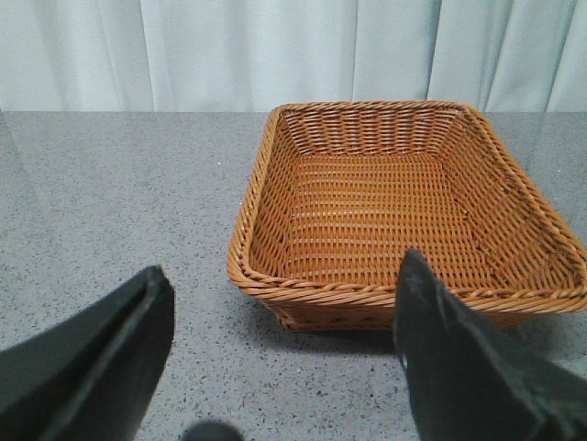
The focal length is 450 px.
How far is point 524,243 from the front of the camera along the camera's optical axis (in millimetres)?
353

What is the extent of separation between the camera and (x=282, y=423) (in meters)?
0.274

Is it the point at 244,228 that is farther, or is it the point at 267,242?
the point at 267,242

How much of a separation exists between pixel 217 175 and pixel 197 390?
11.61 inches

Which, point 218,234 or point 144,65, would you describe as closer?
point 218,234

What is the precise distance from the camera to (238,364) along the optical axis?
12.24 inches

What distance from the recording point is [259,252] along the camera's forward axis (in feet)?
1.122

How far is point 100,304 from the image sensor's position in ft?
0.286

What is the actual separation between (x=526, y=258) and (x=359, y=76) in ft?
1.358

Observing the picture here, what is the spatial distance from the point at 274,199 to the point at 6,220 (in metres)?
0.282

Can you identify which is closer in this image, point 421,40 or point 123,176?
point 123,176

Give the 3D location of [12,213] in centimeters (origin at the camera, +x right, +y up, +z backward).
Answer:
(-29.7, -1.4, -47.7)

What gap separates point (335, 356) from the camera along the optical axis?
314mm

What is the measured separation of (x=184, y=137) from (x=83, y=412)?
595mm

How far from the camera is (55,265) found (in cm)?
40.4

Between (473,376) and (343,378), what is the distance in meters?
0.238

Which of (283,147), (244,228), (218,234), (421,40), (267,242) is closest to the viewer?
(244,228)

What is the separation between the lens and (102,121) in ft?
2.277

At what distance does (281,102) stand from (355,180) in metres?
0.262

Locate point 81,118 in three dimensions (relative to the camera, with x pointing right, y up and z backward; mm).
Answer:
(-332, 126, -707)

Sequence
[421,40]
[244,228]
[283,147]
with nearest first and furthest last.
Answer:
1. [244,228]
2. [283,147]
3. [421,40]

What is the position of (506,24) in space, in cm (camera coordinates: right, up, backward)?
(29.9, 24.6, -63.7)

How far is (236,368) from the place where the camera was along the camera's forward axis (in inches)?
12.10
